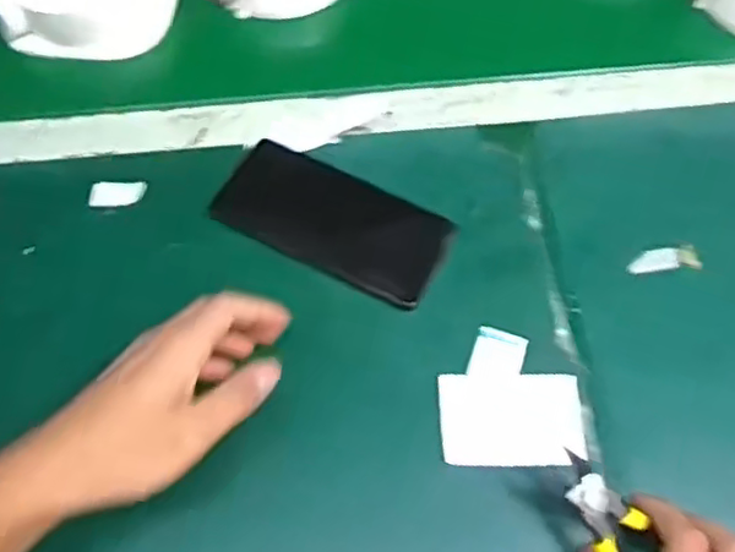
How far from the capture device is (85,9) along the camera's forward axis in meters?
0.612

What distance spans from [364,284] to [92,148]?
9.27 inches

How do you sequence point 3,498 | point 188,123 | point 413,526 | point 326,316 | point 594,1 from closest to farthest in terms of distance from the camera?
1. point 3,498
2. point 413,526
3. point 326,316
4. point 188,123
5. point 594,1

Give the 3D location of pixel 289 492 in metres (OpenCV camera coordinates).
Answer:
(-0.045, 0.125, 0.452)

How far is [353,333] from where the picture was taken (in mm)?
501

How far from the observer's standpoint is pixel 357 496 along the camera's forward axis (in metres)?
0.456

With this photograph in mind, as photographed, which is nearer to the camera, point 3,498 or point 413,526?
point 3,498

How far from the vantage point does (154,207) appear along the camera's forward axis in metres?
0.540

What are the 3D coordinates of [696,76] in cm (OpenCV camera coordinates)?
(26.8, -16.3, 62.8)

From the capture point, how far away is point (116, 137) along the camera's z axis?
570 mm

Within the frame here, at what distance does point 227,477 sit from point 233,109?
0.953 ft

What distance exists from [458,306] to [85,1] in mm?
396

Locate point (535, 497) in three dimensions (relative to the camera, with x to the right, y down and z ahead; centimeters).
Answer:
(9.3, 12.3, 44.0)

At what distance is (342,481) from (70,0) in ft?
1.448

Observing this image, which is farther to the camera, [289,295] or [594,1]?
[594,1]

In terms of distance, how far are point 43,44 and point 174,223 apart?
0.213 m

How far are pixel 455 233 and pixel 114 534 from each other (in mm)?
288

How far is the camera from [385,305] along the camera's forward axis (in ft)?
1.687

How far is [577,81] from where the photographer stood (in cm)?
60.9

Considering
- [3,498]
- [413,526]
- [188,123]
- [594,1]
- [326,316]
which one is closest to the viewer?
[3,498]

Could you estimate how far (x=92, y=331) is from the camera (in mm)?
507

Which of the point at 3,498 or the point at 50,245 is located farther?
the point at 50,245

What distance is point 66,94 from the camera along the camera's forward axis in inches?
26.02
